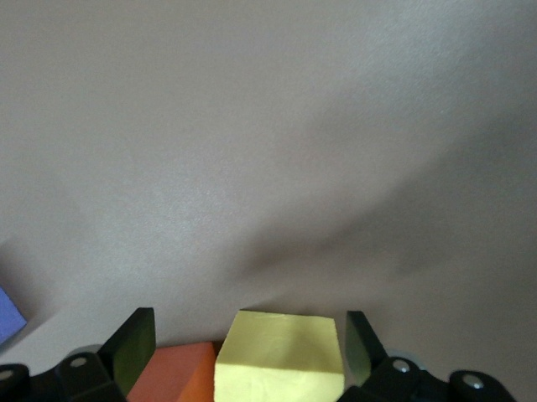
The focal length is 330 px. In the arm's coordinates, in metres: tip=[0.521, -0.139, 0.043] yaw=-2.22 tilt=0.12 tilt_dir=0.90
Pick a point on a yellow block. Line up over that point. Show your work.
Yellow block: pixel (277, 358)
Going straight down, the gripper lands at: (264, 292)
Gap right in the picture: about 0.013 m
Gap up in the picture: about -0.017 m
Picture right, in the arm's axes = (cos(yaw), sin(yaw)) = (cos(-2.22), sin(-2.22)) = (-0.605, -0.797)
Picture up, in the arm's axes = (-sin(yaw), cos(yaw)) = (0.797, -0.605)
Move = gap right * picture right + gap up * picture up = 0.013 * (-0.605, -0.797) + (-0.017) * (0.797, -0.605) = (-0.021, 0.000) m
Goal = tip + move = (0.521, -0.139) + (-0.021, 0.000) = (0.500, -0.139) m
Distance to move = sqrt((-0.021)^2 + 0.000^2) = 0.021 m
Lined up before the move (within 0.02 m)? 0.021 >= 0.02, so no
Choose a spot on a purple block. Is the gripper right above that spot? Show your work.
Purple block: pixel (15, 322)
Going straight down, the gripper lands at: (264, 292)
Gap right in the picture: about -0.179 m
Gap up in the picture: about -0.023 m
Picture right, in the arm's axes = (cos(yaw), sin(yaw)) = (cos(-2.22), sin(-2.22)) = (-0.605, -0.797)
Picture up, in the arm's axes = (-sin(yaw), cos(yaw)) = (0.797, -0.605)
Move = gap right * picture right + gap up * picture up = -0.179 * (-0.605, -0.797) + (-0.023) * (0.797, -0.605) = (0.090, 0.157) m
Goal = tip + move = (0.521, -0.139) + (0.090, 0.157) = (0.611, 0.018) m
Distance to move = sqrt(0.090^2 + 0.157^2) = 0.181 m
Lined up (within 0.02 m)? 0.181 >= 0.02, so no
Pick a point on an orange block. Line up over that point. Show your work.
Orange block: pixel (178, 374)
Going straight down, the gripper lands at: (264, 292)
Gap right in the picture: about -0.049 m
Gap up in the picture: about -0.040 m
Picture right, in the arm's axes = (cos(yaw), sin(yaw)) = (cos(-2.22), sin(-2.22)) = (-0.605, -0.797)
Picture up, in the arm's axes = (-sin(yaw), cos(yaw)) = (0.797, -0.605)
Move = gap right * picture right + gap up * picture up = -0.049 * (-0.605, -0.797) + (-0.040) * (0.797, -0.605) = (-0.002, 0.063) m
Goal = tip + move = (0.521, -0.139) + (-0.002, 0.063) = (0.519, -0.076) m
Distance to move = sqrt((-0.002)^2 + 0.063^2) = 0.063 m
Lined up before the move (within 0.02 m)? 0.063 >= 0.02, so no
